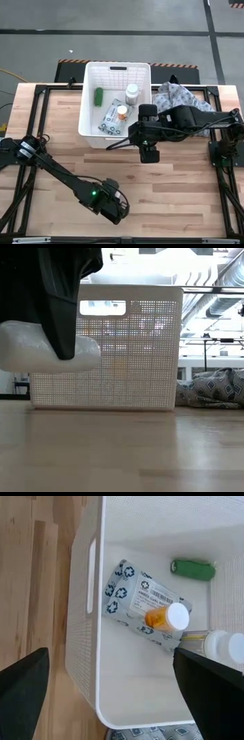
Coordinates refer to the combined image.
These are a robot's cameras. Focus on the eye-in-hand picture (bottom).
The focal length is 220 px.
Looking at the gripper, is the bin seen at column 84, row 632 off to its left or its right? Left.
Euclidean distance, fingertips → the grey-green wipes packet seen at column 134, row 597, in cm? 30.9 centimetres.
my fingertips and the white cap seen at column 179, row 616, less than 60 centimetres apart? Yes.
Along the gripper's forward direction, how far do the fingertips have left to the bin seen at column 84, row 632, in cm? 13.5 centimetres.
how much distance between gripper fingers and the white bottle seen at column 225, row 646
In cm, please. 32.9 centimetres.
